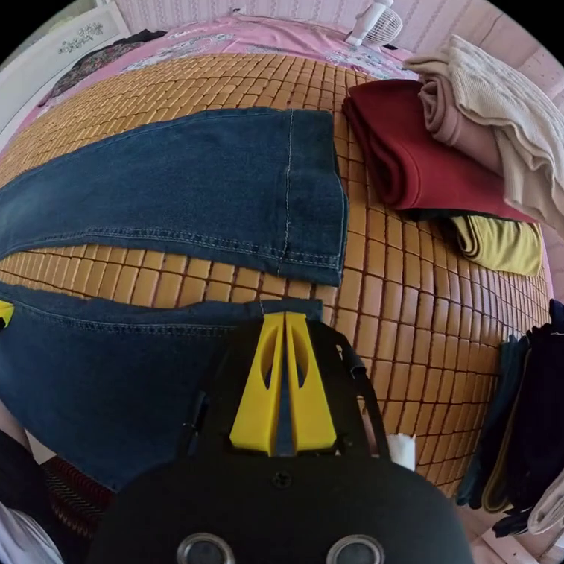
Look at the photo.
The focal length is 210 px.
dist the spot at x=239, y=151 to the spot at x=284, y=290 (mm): 169
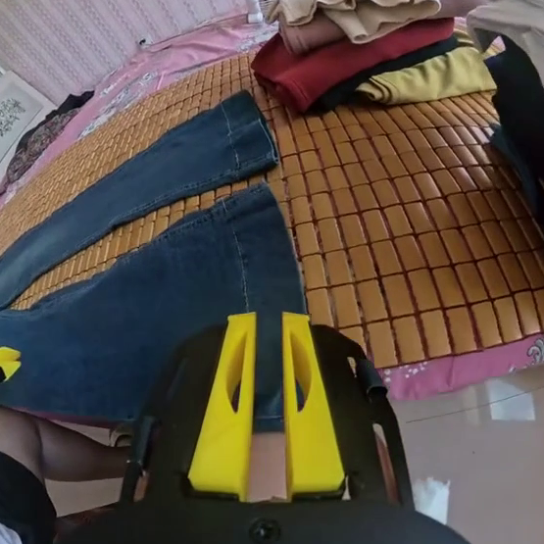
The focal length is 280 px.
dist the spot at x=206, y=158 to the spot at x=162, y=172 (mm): 86
